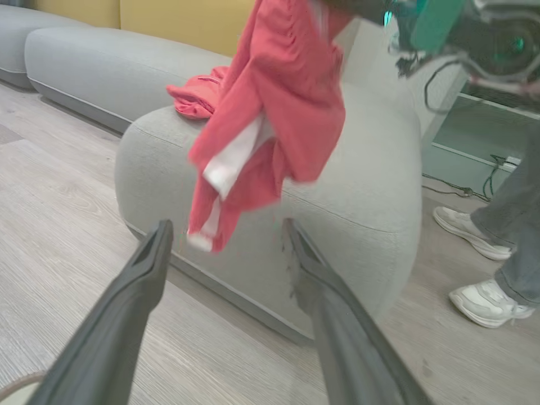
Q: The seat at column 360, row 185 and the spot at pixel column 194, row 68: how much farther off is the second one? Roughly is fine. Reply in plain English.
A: 53cm behind.
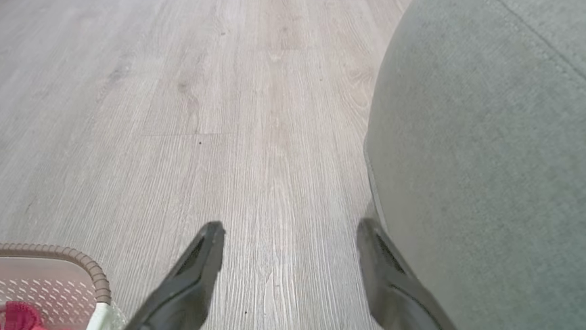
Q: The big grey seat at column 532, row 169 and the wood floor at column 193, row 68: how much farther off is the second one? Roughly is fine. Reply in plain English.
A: 65cm behind.
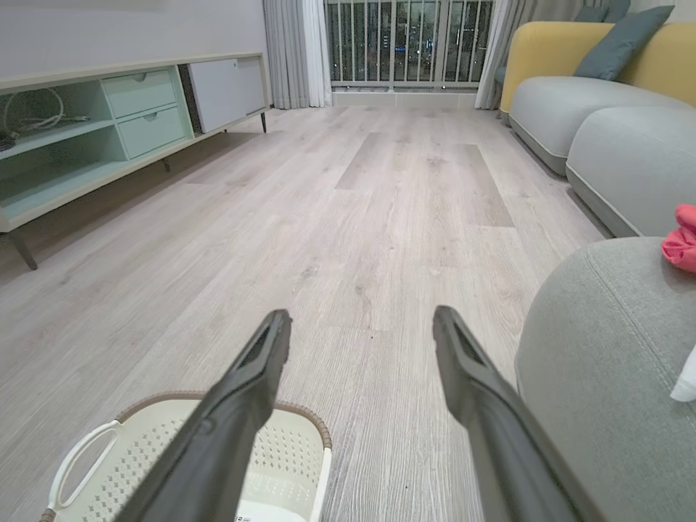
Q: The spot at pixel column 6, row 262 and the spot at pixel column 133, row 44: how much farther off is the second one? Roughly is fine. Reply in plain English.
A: 74cm behind.
